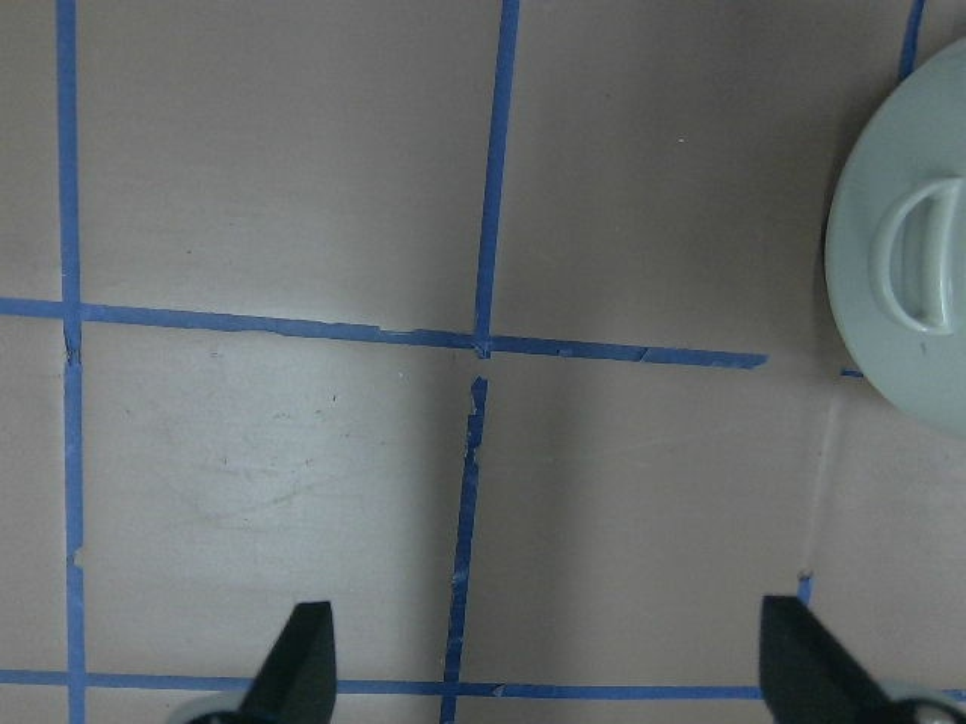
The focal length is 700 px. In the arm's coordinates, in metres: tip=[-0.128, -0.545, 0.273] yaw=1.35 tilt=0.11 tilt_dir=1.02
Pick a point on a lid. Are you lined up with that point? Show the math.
Lid: pixel (897, 222)
Where the gripper would land: (463, 392)
Error right in the picture ≈ 0.193 m
Error up in the picture ≈ 0.094 m
Picture right, in the arm's axes = (cos(yaw), sin(yaw)) = (cos(1.35), sin(1.35)) = (0.219, 0.976)
Picture up, in the arm's axes = (-sin(yaw), cos(yaw)) = (-0.976, 0.219)
Move = error right · picture right + error up · picture up = 0.193 · (0.219, 0.976) + 0.094 · (-0.976, 0.219) = (-0.049, 0.209) m
Target = tip + move = (-0.128, -0.545) + (-0.049, 0.209) = (-0.177, -0.336) m
Length of the move = √((-0.049)² + 0.209²) = 0.215 m
Lined up (within 0.02 m)? 0.215 ≥ 0.02, so no
